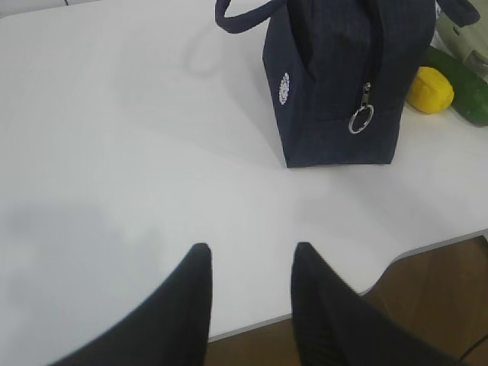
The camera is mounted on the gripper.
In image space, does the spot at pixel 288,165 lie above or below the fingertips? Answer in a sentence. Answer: In the photo, the spot at pixel 288,165 is above the fingertips.
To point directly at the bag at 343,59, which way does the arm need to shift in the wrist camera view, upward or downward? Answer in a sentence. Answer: Head up to aim at the bag at 343,59.
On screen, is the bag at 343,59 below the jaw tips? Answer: No.
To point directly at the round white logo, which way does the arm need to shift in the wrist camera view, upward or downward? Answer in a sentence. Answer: Head up to aim at the round white logo.
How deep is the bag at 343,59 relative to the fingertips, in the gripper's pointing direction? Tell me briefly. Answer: 8.7 inches from the fingertips.
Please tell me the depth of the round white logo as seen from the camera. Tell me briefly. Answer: 16.1 inches, roughly.
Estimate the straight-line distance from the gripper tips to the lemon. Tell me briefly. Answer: Around 16.8 inches to the lemon.
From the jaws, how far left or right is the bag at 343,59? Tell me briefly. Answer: Should be 3.0 inches right.
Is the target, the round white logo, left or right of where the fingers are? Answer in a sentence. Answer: It's right for the round white logo.
